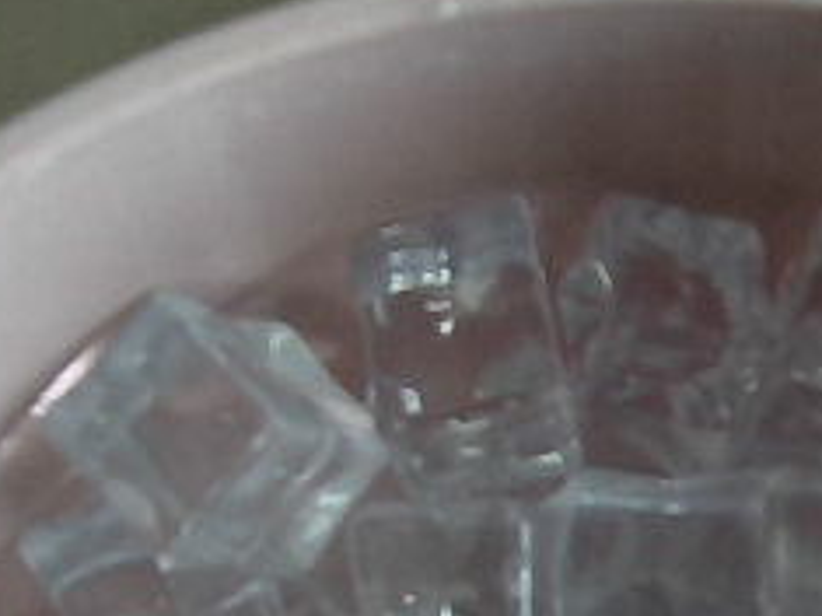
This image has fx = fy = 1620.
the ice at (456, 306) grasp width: 1.9 cm
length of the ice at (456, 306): 2.9 cm
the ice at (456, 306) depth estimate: 16.8 cm
